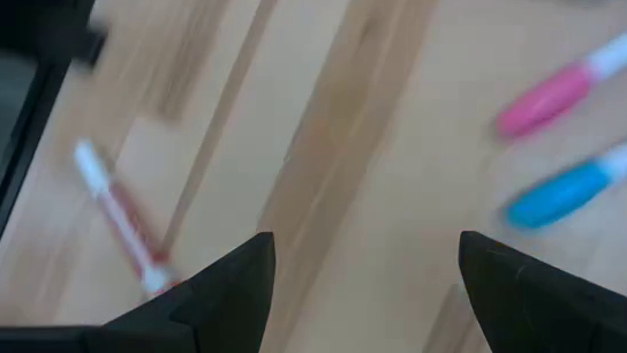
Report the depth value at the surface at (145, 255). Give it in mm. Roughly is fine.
189 mm
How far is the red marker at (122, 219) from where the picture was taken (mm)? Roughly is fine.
194 mm
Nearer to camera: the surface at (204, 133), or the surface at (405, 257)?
the surface at (405, 257)
